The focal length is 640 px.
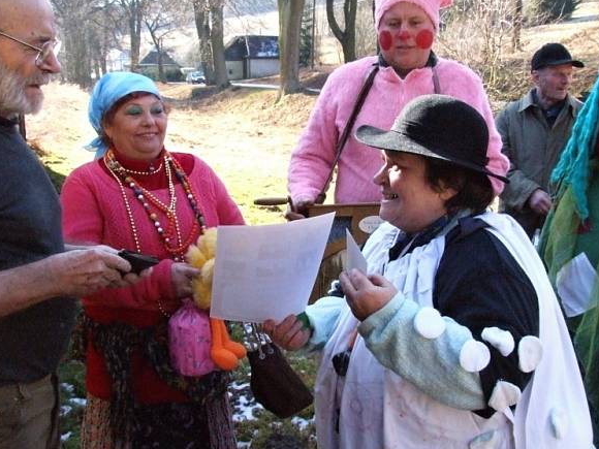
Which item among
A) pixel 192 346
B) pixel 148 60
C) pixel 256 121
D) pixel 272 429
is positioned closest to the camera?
pixel 192 346

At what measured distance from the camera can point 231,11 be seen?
29.7 meters

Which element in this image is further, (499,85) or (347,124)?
(499,85)

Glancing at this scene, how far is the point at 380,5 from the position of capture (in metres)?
2.90

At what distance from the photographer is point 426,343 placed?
153cm

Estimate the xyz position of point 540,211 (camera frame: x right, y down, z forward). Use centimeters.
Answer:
(145, -8, 385)

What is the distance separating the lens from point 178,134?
17.4 m

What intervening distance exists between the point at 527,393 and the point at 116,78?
5.85 feet

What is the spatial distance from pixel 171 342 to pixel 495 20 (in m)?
14.2

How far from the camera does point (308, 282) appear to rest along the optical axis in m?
1.77

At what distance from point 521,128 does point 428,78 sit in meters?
1.61

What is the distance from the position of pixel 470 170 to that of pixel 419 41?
4.20ft

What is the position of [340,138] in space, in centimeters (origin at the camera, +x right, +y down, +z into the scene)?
(19, -40, 302)

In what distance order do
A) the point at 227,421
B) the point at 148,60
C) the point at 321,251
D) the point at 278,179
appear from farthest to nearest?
1. the point at 148,60
2. the point at 278,179
3. the point at 227,421
4. the point at 321,251

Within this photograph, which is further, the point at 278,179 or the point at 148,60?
the point at 148,60

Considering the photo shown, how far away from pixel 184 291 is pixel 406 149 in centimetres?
91

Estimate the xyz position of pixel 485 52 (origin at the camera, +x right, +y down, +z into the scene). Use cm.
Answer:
(429, -397, 1483)

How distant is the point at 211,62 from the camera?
3310 centimetres

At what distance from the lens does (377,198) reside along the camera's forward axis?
3036mm

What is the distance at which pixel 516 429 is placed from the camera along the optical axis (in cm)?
165

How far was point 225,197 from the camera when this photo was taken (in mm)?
2613

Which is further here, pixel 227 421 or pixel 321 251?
pixel 227 421

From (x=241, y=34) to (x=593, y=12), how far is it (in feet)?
69.8
